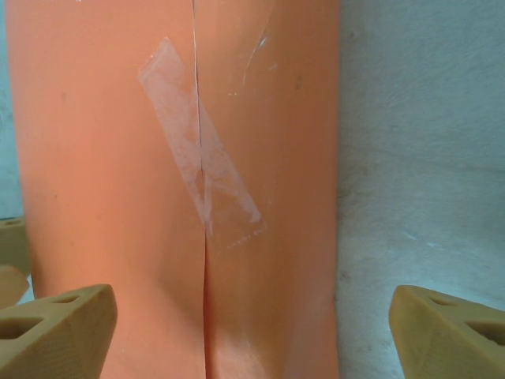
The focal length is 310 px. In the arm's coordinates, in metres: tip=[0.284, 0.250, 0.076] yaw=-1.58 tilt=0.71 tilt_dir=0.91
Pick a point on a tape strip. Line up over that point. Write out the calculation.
Tape strip: pixel (200, 178)
Going straight down, the gripper lands at: (252, 299)
Offset right in the image ≈ -0.011 m
Offset up in the image ≈ 0.037 m
Image right, in the arm's axes = (cos(yaw), sin(yaw)) = (cos(-1.58), sin(-1.58)) = (-0.009, -1.000)
Image up, in the arm's axes = (-sin(yaw), cos(yaw)) = (1.000, -0.009)
Move = offset right · image right + offset up · image up = -0.011 · (-0.009, -1.000) + 0.037 · (1.000, -0.009) = (0.037, 0.011) m
Target = tip + move = (0.284, 0.250) + (0.037, 0.011) = (0.321, 0.261) m
Length of the move = √(0.037² + 0.011²) = 0.039 m
Lined up before the move (within 0.02 m)? 0.039 ≥ 0.02, so no
